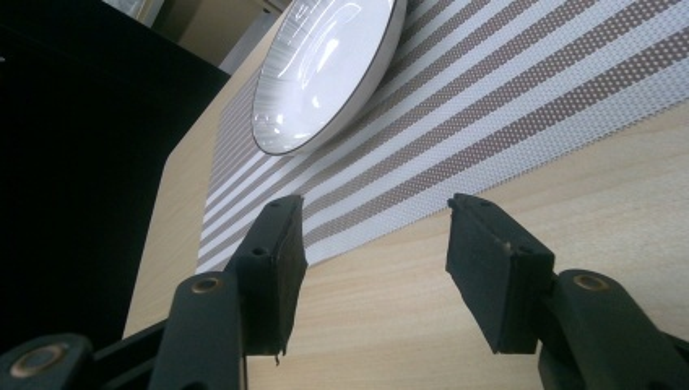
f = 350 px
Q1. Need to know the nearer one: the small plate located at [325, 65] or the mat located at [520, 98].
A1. Going with the mat.

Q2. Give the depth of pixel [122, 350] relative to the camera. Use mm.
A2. 65 mm, roughly.

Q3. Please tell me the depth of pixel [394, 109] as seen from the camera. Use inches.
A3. About 8.9 in from the camera.

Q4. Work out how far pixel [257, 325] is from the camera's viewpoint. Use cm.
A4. Maybe 7.8 cm.

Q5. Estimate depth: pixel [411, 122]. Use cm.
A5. I'd estimate 21.2 cm.

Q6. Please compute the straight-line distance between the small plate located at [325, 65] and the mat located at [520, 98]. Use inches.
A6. 7.5 in

